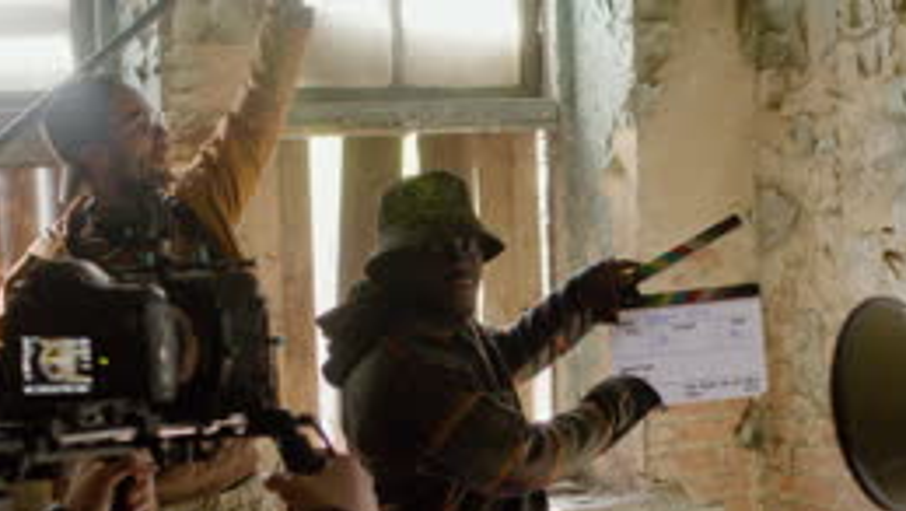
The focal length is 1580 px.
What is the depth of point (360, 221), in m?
3.949
